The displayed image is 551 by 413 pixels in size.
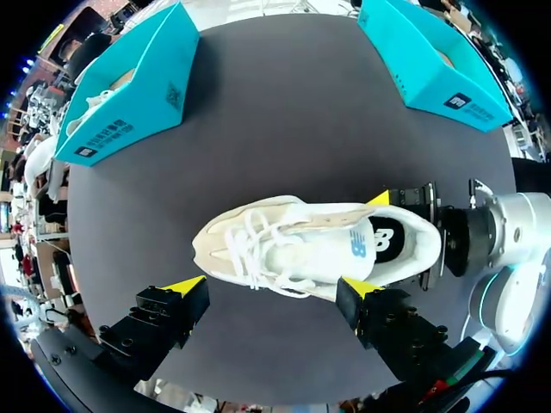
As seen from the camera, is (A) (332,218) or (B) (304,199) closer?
(A) (332,218)

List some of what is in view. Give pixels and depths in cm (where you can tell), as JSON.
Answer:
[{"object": "laces", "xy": [258, 249]}, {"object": "black insole", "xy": [384, 240], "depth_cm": 19.8}]

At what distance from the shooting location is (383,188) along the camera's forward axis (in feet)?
0.774

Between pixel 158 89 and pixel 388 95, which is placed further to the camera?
pixel 388 95

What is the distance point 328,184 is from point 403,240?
13.0 cm

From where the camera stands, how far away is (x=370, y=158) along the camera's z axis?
0.238m

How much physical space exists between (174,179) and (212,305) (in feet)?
0.712

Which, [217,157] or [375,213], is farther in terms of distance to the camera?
[217,157]

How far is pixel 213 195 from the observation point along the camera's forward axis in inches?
10.22

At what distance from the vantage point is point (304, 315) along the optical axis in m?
0.245

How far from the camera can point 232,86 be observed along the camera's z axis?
10.21 inches

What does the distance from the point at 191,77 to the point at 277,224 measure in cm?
34.5

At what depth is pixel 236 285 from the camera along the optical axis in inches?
10.04

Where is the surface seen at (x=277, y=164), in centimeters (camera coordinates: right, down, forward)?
(0.5, -6.5, 25.1)

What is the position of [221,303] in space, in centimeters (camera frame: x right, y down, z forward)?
(-8.4, 14.9, 25.7)

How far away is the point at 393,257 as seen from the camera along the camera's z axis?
0.193 meters

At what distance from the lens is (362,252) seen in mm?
152

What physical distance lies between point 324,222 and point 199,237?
14.1 cm
